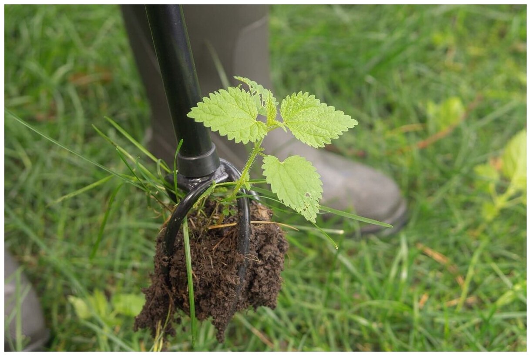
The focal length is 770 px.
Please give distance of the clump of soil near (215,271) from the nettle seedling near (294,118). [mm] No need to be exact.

129 mm

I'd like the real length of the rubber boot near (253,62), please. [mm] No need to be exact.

376 mm

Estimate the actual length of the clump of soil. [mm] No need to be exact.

127 mm

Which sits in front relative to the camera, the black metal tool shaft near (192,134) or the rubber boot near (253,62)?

the black metal tool shaft

